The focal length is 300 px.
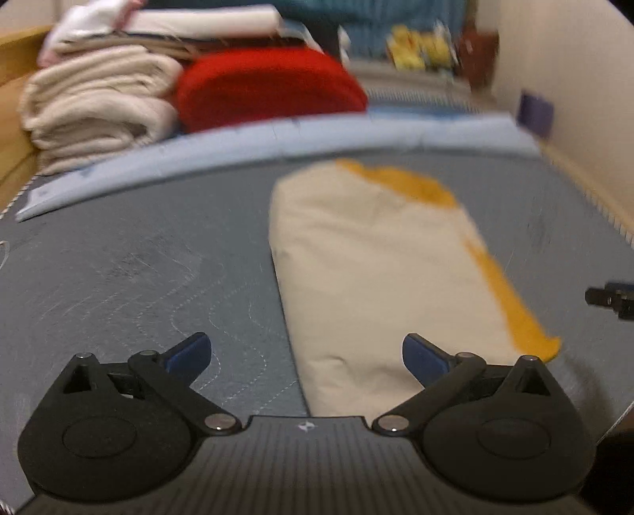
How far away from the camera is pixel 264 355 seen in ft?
1.080

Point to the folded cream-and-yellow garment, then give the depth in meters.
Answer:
(377, 277), 0.310 meters

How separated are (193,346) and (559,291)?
584mm

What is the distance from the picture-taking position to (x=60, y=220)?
1.709ft

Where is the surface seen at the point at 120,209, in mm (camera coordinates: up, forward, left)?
(122, 545, 417)

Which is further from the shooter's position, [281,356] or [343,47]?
[343,47]

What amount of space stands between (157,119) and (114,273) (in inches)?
20.29

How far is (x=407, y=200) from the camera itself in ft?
1.361

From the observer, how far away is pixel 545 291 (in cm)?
39.6

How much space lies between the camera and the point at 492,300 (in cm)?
29.8

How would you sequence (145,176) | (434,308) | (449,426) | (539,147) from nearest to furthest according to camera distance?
(449,426), (434,308), (145,176), (539,147)

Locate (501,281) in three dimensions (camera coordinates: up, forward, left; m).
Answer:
(-0.022, 0.329, -0.255)

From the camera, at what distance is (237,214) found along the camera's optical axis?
0.526m

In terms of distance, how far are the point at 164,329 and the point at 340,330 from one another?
0.234 meters

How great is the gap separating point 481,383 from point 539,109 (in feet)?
5.627

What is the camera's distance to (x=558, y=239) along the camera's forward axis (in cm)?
50.7

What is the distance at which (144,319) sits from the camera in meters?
0.355
